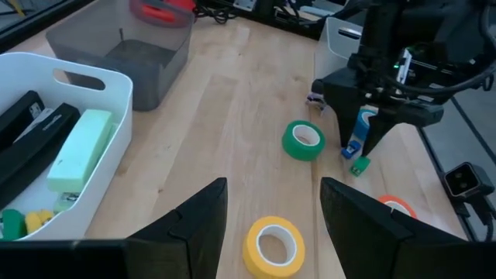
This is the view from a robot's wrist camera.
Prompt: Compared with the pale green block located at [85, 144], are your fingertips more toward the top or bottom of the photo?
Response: Bottom.

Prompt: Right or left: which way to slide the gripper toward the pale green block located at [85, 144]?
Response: Left.

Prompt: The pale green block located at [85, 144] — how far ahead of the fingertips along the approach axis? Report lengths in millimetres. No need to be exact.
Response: 136 mm.

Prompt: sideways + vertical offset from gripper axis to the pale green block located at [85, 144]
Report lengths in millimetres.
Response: 175 mm to the left; 32 mm down.

